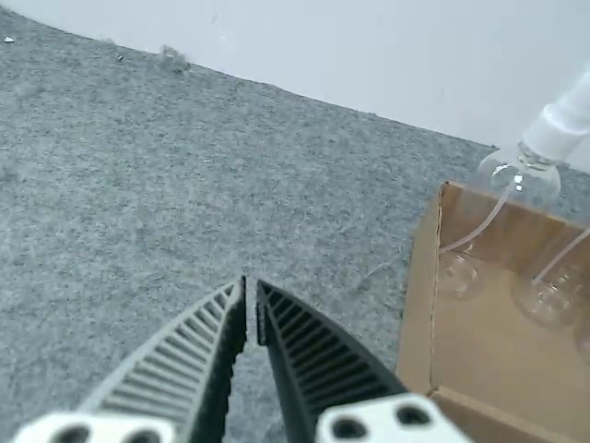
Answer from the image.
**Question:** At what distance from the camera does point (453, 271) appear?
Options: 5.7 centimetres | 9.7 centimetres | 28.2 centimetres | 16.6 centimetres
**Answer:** 28.2 centimetres

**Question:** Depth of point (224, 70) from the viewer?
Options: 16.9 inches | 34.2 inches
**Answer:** 16.9 inches

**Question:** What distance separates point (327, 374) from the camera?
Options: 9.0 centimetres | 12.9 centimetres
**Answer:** 9.0 centimetres

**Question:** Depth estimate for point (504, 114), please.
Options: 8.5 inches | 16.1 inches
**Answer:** 16.1 inches

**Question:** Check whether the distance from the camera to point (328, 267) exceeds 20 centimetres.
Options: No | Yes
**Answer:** Yes

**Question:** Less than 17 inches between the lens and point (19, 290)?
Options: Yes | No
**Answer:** Yes

